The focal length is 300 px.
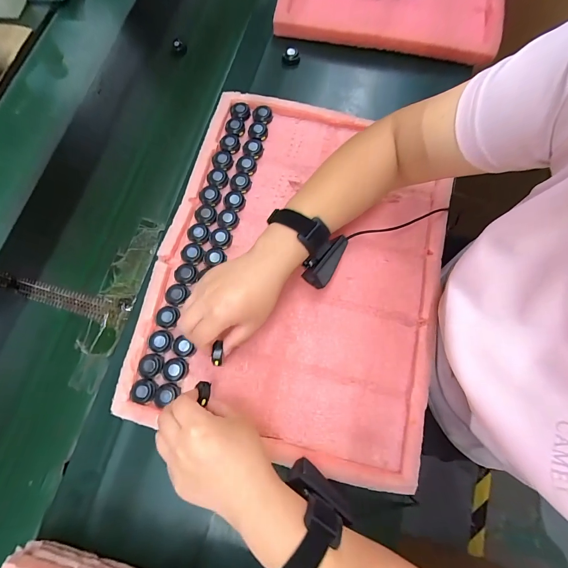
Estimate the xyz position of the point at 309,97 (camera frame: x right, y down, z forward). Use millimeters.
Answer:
(45, -332, 538)

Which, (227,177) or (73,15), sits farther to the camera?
(73,15)

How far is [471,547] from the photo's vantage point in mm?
931

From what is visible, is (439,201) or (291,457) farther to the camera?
(439,201)

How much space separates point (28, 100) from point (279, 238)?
2.366 feet

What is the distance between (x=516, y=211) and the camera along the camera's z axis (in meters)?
0.262

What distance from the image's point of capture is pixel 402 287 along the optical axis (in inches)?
16.42

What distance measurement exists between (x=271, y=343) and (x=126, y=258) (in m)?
0.256

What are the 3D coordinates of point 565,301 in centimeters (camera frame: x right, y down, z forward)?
(22.3, 1.4, 23.9)

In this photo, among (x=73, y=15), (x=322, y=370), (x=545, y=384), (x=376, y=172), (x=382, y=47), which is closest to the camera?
(x=545, y=384)

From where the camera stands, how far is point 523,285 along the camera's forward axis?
268 millimetres

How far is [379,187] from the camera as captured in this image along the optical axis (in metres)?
0.361

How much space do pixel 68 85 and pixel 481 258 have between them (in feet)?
3.178

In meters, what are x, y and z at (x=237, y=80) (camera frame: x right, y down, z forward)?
(-0.110, -0.479, 0.712)

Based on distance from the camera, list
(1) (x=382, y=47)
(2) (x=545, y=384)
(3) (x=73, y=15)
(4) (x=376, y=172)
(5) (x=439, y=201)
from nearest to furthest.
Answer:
(2) (x=545, y=384) < (4) (x=376, y=172) < (5) (x=439, y=201) < (1) (x=382, y=47) < (3) (x=73, y=15)

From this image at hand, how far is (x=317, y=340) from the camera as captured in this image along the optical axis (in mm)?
396

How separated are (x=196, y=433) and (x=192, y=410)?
0.080 feet

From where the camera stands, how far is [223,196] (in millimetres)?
448

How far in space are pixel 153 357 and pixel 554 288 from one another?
0.419 metres

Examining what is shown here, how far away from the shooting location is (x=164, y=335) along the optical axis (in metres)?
0.390

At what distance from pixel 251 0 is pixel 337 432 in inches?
32.02

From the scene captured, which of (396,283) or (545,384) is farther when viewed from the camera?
(396,283)

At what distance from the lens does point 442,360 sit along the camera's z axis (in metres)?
0.405
